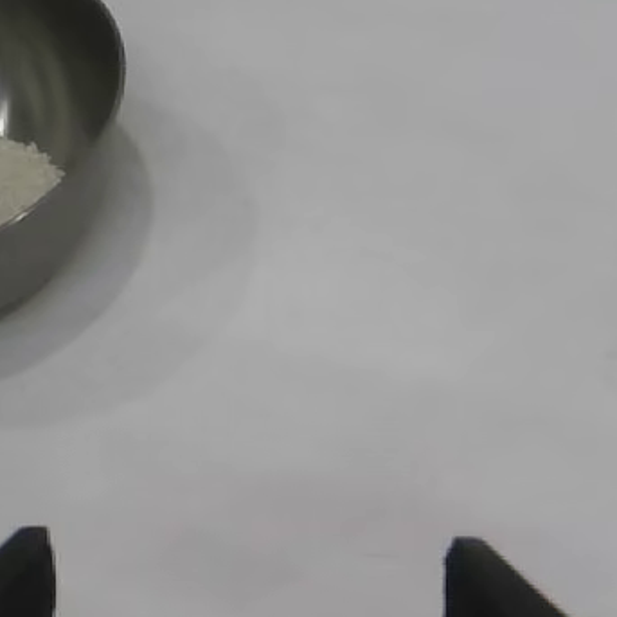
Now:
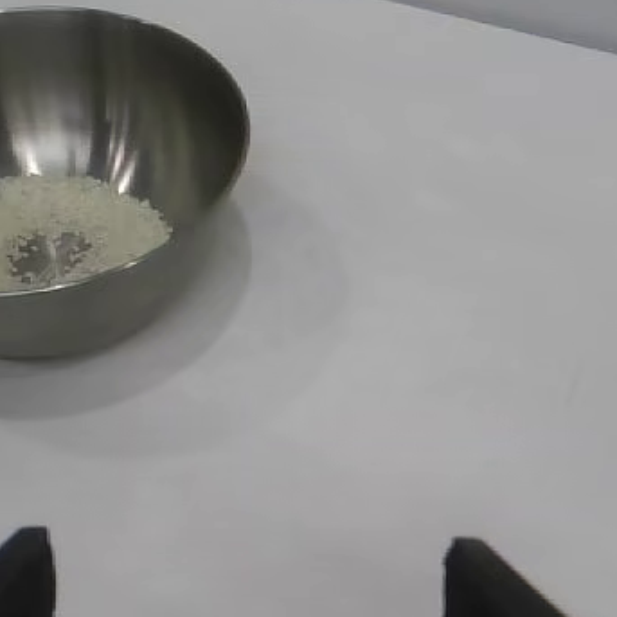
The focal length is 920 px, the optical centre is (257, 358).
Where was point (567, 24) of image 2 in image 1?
out of view
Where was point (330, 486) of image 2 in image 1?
[266, 416]
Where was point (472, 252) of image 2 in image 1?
[377, 149]
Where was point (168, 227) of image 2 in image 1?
[58, 170]
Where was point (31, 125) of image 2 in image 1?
out of view
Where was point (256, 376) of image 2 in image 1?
[174, 314]
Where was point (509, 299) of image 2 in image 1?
[422, 193]
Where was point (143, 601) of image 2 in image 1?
[92, 566]
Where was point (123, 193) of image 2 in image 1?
[4, 139]
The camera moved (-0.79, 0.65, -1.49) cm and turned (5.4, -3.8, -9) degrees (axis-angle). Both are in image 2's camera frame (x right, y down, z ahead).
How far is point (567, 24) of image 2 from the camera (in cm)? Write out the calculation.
In image 1: out of view, so can't triangulate
Estimated depth ≈ 57.4 cm
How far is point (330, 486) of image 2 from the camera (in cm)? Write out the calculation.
In image 1: (266, 416)
Lens distortion: small
Without the rotation = (266, 416) rotated by (-5.4, 3.8, 9) degrees = (311, 509)
Disparity in y = 509 − 486 = 23 px
Pixels from centre = 509 − 358 = 151 px
Depth = (focal length × move down − pixels from centre × move ahead) / disparity = (920 × 0.65 − 151 × (-1.49)) / 23 = (598 − (-224.99)) / 23 = 822.99 / 23 = 35.8 cm
